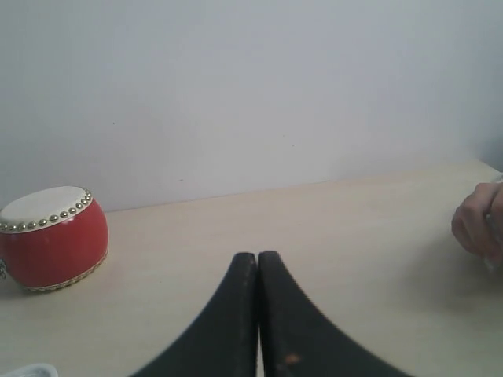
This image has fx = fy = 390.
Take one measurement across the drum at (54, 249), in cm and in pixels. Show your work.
Real size ≈ 14.4 cm
Edge pixels: (54, 188), (54, 290)
Size in pixels = 290 - 188 = 102 px
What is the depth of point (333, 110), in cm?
65.5
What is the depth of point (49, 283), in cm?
50.2
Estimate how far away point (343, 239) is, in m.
0.536
